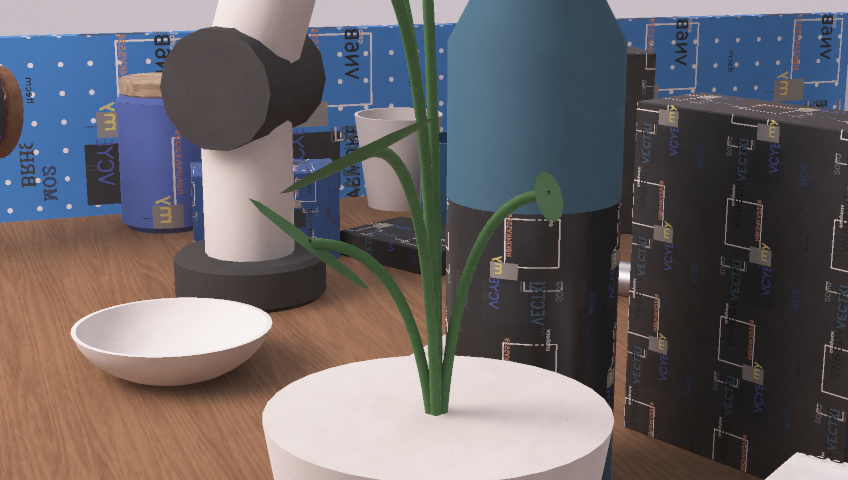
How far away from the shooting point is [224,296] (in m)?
1.013

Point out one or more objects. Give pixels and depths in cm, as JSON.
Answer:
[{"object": "jar", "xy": [152, 160], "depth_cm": 124.4}]

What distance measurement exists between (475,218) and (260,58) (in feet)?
1.191

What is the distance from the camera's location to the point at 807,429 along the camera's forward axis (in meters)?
0.701

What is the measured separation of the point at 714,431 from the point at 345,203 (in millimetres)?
705

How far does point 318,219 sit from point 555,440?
27.93 inches

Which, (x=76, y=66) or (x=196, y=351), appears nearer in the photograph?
(x=196, y=351)

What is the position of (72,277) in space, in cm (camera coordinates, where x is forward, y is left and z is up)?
(111.7, 28.8, -3.1)

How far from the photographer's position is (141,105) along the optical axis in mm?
1233

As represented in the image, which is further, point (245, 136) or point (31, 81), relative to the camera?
point (31, 81)

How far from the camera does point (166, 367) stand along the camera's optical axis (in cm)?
83.0

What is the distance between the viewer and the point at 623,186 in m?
1.257

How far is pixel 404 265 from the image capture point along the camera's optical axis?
113.8 centimetres

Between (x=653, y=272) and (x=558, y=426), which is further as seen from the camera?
(x=653, y=272)

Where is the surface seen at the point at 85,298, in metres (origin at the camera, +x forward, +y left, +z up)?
(1.058, 0.262, -0.045)

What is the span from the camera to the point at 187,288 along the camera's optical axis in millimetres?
1029

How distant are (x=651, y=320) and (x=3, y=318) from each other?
49.8 cm

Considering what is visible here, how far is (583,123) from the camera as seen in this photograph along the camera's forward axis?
0.641 m
